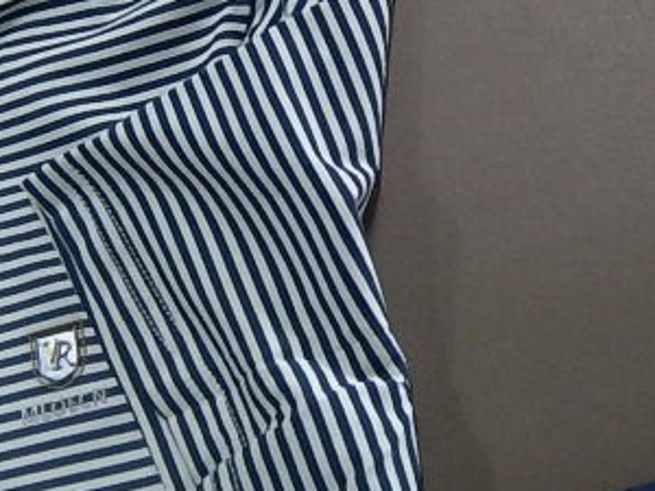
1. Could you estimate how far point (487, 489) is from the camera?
29.9 cm
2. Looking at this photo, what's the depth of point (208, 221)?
33.9 cm
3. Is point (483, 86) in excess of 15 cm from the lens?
yep
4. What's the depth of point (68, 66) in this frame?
36.6 cm
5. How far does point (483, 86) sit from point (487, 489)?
12.7 cm
